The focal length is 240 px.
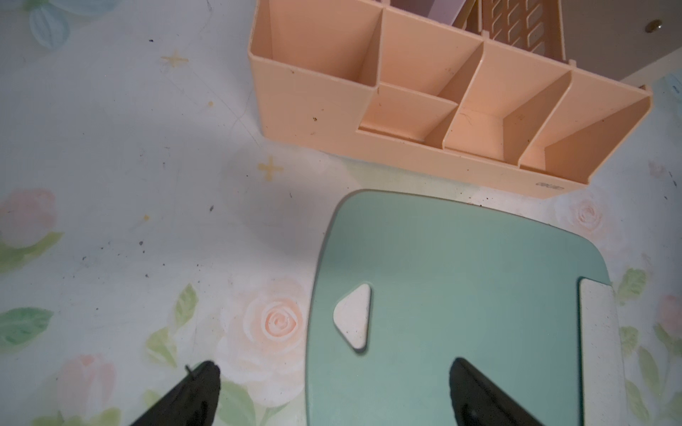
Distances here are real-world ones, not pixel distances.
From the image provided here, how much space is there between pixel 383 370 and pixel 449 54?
26.5 centimetres

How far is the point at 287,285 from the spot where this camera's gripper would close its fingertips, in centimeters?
12.8

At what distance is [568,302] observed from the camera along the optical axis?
0.268 meters

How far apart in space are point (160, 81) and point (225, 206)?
127 mm

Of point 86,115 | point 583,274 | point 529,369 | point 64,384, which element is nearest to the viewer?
point 64,384

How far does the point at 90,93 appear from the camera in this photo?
0.209 metres

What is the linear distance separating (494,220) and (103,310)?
0.373m

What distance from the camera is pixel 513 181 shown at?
0.795 feet

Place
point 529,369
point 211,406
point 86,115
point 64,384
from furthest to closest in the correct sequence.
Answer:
point 529,369, point 86,115, point 64,384, point 211,406

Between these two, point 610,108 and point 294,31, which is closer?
point 294,31

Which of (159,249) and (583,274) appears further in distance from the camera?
(583,274)

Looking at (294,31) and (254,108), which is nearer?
(294,31)

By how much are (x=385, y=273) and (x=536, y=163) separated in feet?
0.712

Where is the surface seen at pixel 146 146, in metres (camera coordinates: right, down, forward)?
(-0.168, -0.060, 0.211)

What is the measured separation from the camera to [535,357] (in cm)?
24.9

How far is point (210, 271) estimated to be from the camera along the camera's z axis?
8.09 inches

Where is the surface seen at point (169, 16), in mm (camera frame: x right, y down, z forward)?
(-164, -186, 234)

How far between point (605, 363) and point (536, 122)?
26.4 cm

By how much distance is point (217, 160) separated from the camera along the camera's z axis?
220 mm

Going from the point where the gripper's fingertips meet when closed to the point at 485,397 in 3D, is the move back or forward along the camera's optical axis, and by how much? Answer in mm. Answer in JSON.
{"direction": "back", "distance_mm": 22}

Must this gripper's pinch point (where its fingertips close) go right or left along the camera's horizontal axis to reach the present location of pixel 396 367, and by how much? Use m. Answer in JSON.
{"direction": "right", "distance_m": 0.055}

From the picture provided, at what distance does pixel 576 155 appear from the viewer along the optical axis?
0.247 meters

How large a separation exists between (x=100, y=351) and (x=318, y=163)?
0.227 metres

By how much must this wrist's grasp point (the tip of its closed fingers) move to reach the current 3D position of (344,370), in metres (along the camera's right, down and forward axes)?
(0.007, 0.076, 0.118)

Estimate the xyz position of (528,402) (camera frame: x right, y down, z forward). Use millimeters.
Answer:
(193, 174, 239)

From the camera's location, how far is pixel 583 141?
241mm

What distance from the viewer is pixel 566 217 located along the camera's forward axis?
0.286 meters
